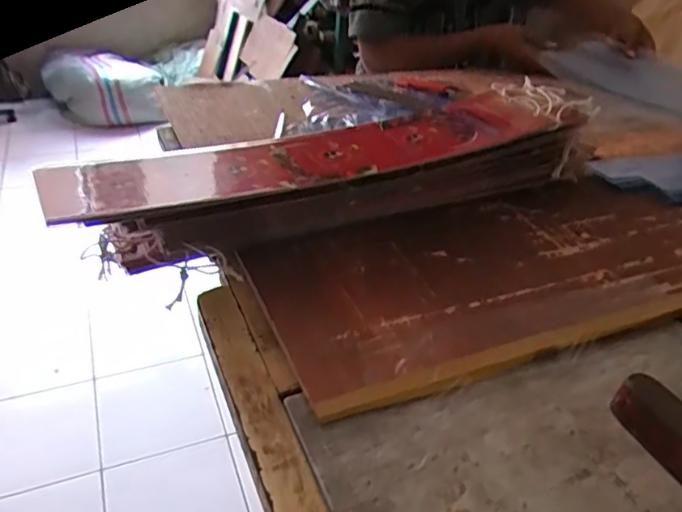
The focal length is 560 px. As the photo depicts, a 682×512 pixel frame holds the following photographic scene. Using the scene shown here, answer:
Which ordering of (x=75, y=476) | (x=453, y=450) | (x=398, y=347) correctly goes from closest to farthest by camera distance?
(x=453, y=450) → (x=398, y=347) → (x=75, y=476)

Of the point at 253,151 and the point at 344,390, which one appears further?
the point at 253,151

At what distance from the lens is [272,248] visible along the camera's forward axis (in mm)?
598

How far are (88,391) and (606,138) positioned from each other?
4.732 feet

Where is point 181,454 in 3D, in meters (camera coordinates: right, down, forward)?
(-0.408, 0.509, 1.445)

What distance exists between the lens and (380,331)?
19.88 inches

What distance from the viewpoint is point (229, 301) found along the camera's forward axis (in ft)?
1.802

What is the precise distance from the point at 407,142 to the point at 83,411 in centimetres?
135.9

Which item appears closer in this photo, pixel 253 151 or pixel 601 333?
pixel 601 333

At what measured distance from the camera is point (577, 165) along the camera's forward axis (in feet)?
2.600

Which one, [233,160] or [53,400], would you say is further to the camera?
[53,400]

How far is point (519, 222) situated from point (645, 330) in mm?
195

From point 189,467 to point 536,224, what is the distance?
3.685ft

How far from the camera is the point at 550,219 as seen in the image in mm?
691

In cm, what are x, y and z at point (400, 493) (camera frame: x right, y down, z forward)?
(4.1, 16.4, 38.9)

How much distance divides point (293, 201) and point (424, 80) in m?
0.715

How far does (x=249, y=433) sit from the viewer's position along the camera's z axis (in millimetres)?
423

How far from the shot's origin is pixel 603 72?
1353 millimetres

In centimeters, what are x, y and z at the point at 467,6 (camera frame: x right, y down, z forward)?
(32.0, -63.0, 142.4)

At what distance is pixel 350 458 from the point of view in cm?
40.6

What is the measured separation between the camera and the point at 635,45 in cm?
137.0

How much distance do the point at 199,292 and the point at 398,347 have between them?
0.209 metres

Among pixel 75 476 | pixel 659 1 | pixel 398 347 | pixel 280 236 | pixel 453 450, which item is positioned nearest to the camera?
pixel 453 450
